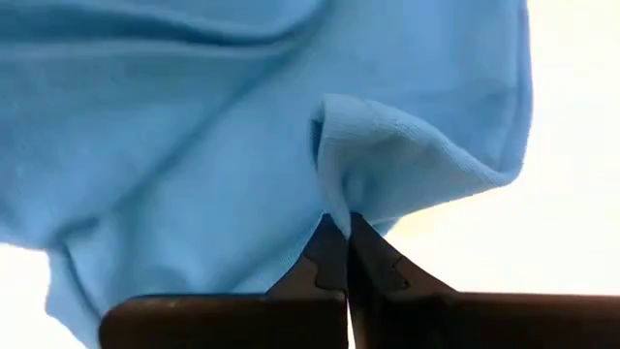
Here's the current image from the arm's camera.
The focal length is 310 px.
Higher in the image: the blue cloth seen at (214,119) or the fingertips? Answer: The blue cloth seen at (214,119).
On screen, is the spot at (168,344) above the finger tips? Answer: No.
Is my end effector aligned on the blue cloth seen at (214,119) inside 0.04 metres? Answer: No.
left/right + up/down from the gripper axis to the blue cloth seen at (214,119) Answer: Left 0.049 metres, up 0.033 metres.
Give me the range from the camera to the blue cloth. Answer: Around 0.124 metres.
